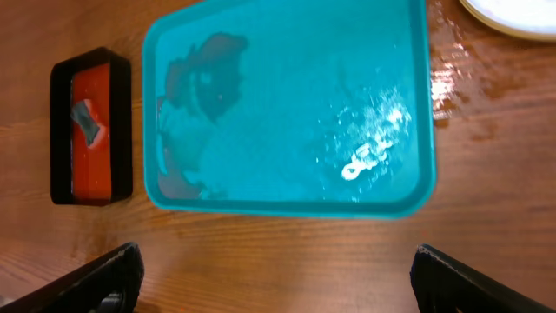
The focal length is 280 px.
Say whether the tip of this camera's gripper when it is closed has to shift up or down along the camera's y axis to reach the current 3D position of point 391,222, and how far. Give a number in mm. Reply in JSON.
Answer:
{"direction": "down", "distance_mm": 36}

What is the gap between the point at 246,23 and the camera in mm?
390

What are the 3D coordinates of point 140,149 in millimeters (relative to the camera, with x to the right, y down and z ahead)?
(-229, -9, 475)

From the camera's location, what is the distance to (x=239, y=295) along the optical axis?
1.235ft

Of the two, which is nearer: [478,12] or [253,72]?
[478,12]

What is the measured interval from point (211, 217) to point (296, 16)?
0.961ft

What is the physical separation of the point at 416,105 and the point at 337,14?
0.143 metres

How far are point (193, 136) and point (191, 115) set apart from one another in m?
0.033

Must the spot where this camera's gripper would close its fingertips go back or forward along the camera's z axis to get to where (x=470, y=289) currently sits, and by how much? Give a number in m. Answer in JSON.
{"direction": "back", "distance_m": 0.028}

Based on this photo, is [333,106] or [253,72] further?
[253,72]

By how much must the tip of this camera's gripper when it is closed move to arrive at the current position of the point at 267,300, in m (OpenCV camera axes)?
(-0.010, 0.150, 0.263)

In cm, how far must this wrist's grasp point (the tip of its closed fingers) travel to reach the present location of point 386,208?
23.8

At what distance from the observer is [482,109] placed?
266mm

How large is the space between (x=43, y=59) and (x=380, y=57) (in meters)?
0.723

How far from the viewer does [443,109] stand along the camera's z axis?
280 mm

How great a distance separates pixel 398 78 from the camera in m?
0.300

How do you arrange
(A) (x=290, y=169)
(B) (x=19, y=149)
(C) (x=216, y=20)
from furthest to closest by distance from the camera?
(B) (x=19, y=149)
(C) (x=216, y=20)
(A) (x=290, y=169)

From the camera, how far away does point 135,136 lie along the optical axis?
48.1 cm

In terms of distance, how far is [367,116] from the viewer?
31.3cm

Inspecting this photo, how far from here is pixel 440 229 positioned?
10.91 inches

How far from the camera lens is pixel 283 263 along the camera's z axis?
350 millimetres

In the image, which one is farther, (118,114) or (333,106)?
(118,114)

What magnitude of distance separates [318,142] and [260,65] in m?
0.132

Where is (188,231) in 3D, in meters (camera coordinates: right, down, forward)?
(-0.130, 0.114, 0.419)

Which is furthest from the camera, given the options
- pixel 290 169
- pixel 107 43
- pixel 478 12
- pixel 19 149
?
pixel 19 149

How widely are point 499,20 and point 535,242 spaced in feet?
0.655

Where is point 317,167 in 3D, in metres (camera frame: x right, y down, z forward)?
(0.050, 0.014, 0.335)
